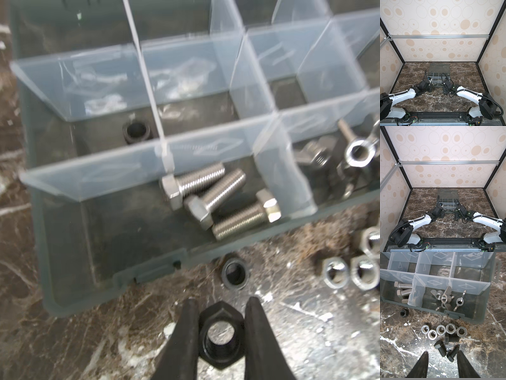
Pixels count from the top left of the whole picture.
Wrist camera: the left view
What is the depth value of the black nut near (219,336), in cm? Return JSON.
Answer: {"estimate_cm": 15.2}
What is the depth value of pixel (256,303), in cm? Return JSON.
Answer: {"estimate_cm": 8.5}
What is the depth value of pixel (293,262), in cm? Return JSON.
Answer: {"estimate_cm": 16.3}
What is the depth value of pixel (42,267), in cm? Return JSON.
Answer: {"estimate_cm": 12.3}
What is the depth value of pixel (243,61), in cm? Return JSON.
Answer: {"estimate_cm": 15.3}
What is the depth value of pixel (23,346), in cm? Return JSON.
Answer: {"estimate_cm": 15.7}
